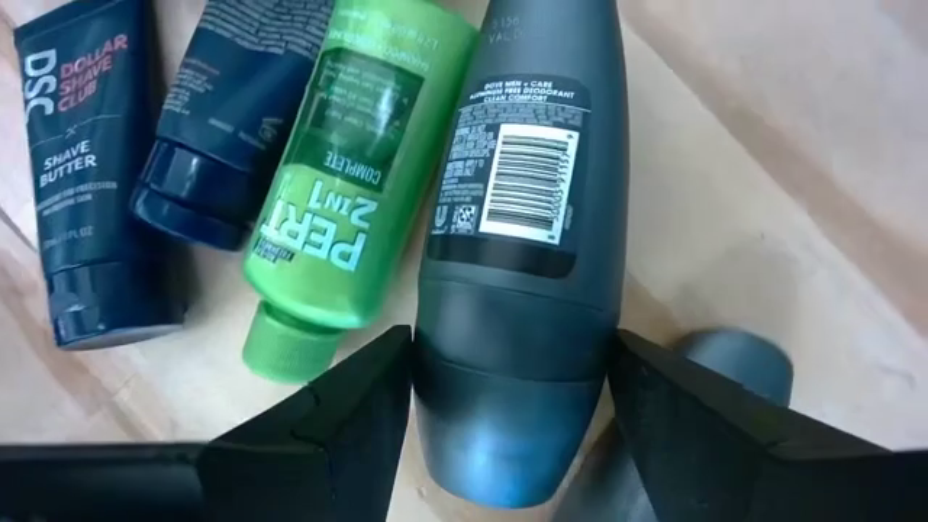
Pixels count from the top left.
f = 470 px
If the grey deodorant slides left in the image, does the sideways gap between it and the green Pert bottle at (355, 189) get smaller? yes
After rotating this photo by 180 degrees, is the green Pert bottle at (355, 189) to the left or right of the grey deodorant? right
